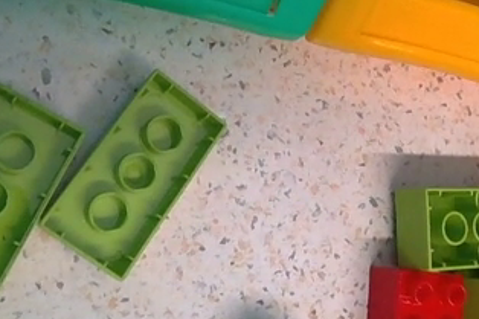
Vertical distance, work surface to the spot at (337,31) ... 1.3 inches
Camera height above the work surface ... 8.0 inches
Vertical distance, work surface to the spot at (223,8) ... 1.2 inches
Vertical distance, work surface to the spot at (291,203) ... 0.0 inches
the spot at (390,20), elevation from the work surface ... 1.6 inches
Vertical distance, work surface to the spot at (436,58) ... 1.3 inches
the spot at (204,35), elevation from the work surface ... 0.0 inches
